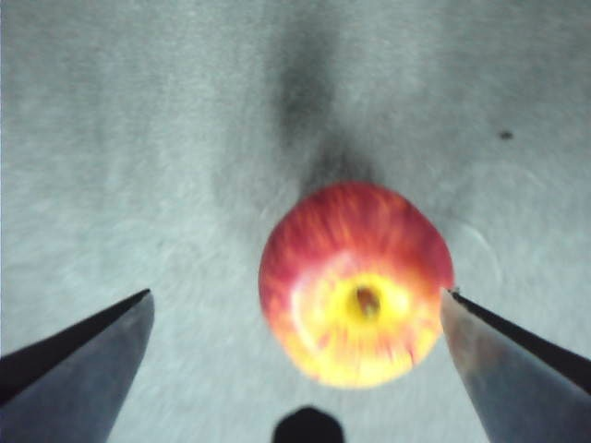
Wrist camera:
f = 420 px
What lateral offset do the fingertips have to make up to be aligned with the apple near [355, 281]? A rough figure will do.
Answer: 2 cm to the right
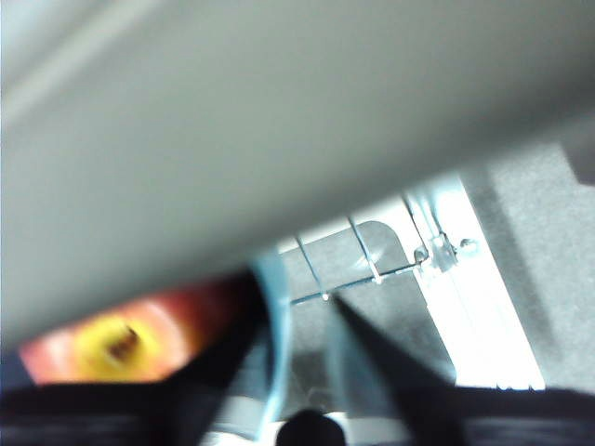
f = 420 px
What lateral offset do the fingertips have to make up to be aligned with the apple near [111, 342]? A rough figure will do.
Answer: 4 cm to the left
